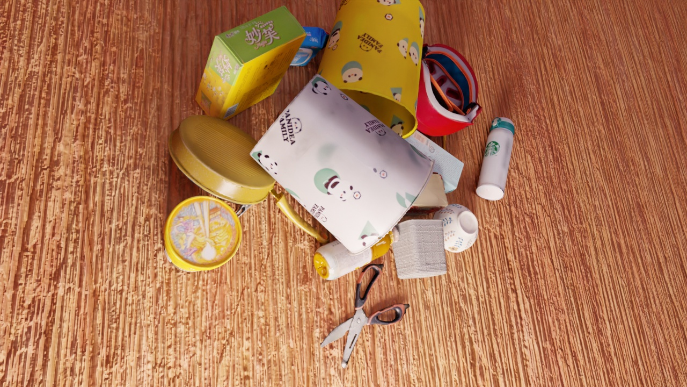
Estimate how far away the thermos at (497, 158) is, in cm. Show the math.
Edges: (503, 117), (488, 200)
Actual span across the view ≈ 21.4 cm
Apparent span = √((503 − 488)² + (200 − 117)²) = 84 px
Focal length ≈ 490 px
Depth = focal length × actual span / apparent span = 490 × 21.4 / 84 = 124.8 cm
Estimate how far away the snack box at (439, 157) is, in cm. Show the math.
Edges: (415, 131), (457, 187)
Actual span across the view ≈ 16.3 cm
Apparent span = √((457 − 415)² + (187 − 131)²) = 70 px
Depth = focal length × actual span / apparent span = 490 × 16.3 / 70 = 114.1 cm
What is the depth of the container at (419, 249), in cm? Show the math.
Edges: (419, 219), (419, 278)
Actual span across the view ≈ 12.4 cm
Apparent span = 278 − 219 = 59 px
Depth = focal length × actual span / apparent span = 490 × 12.4 / 59 = 103.0 cm
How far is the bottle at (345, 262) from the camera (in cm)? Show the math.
Edges: (314, 269), (398, 231)
Actual span across the view ≈ 18.2 cm
Apparent span = √((398 − 314)² + (269 − 231)²) = 92 px
Depth = focal length × actual span / apparent span = 490 × 18.2 / 92 = 96.9 cm
